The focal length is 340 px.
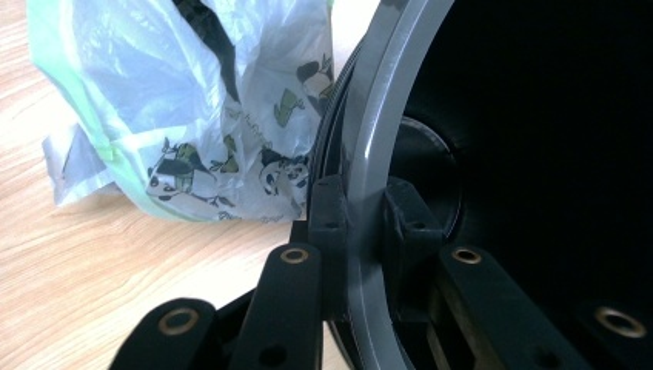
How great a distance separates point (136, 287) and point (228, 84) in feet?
0.893

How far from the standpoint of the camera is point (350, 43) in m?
0.398

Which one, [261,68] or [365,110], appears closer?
[365,110]

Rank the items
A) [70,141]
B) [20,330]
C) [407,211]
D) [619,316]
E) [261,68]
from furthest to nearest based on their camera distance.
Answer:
[20,330], [70,141], [261,68], [407,211], [619,316]

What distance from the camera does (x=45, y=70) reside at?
0.710 feet

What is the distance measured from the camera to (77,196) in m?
0.307

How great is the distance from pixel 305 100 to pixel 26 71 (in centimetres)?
30.4

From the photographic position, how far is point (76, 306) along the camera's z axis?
354 millimetres

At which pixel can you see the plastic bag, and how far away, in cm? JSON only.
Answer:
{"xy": [191, 116], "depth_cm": 21.7}

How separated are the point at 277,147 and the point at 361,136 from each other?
0.186 metres

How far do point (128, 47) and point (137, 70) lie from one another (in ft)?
0.046

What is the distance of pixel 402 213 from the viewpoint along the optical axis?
81 millimetres

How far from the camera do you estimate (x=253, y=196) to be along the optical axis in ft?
0.885

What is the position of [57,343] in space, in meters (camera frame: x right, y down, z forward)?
(-0.285, 0.166, 0.352)

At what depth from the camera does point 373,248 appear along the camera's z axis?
0.093 meters

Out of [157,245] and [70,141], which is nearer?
[70,141]

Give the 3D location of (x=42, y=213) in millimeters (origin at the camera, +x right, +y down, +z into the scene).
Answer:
(-298, 29, 347)

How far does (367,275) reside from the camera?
0.093 m
